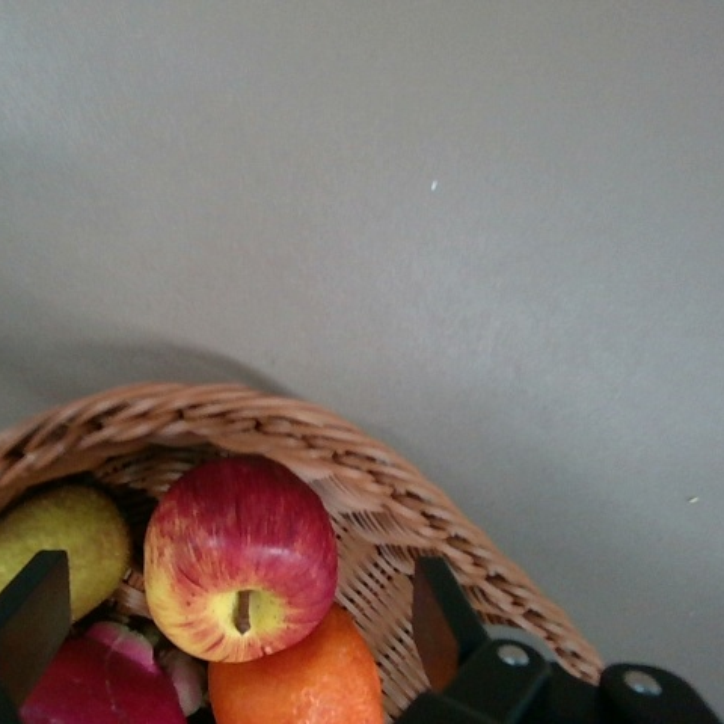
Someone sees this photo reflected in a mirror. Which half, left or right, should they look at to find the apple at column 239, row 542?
right

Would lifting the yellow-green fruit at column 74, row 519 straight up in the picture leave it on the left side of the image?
yes

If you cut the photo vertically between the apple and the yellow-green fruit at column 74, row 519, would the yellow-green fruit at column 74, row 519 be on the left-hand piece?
yes

